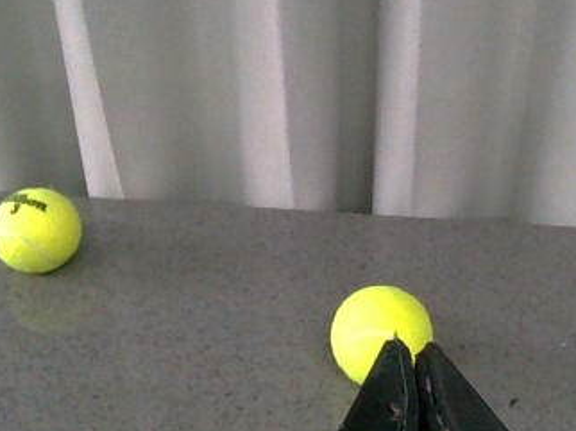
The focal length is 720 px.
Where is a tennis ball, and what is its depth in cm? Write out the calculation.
Pixel: (36, 224)
Endpoints: (4, 261), (67, 198)
Size in the image = √((67 − 4)² + (261 − 198)²) = 89 px
Physical size ≈ 6.9 cm
Distance from the camera = focal length × physical size / size in the image = 720 × 6.9 / 89 = 55.8 cm
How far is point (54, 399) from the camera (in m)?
0.471
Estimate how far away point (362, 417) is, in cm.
8.1
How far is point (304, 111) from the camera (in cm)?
64.0
